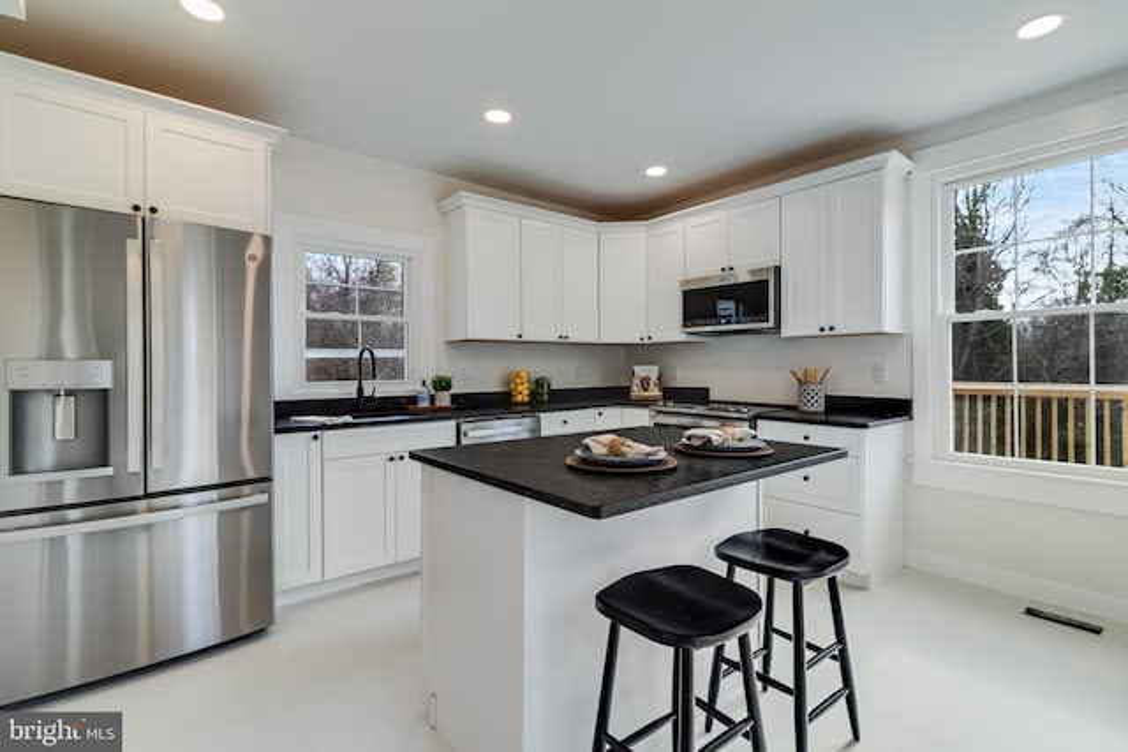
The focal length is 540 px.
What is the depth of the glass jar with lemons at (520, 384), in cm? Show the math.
Opposite edges: (519, 369), (521, 405)
Real size ≈ 28.1 cm
Size in the image = sqrt((521 - 519)^2 + (405 - 369)^2) = 36 px
Depth = focal length * real size / size in the image = 540 * 28.1 / 36 = 421.5 cm
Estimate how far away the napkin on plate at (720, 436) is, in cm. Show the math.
Opposite edges: (681, 438), (758, 438)
Real size ≈ 26.1 cm
Size in the image = 758 - 681 = 77 px
Depth = focal length * real size / size in the image = 540 * 26.1 / 77 = 183.0 cm
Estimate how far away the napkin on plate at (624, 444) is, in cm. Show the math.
Opposite edges: (582, 442), (665, 451)
Real size ≈ 25.0 cm
Size in the image = sqrt((665 - 582)^2 + (451 - 442)^2) = 83 px
Depth = focal length * real size / size in the image = 540 * 25.0 / 83 = 162.7 cm
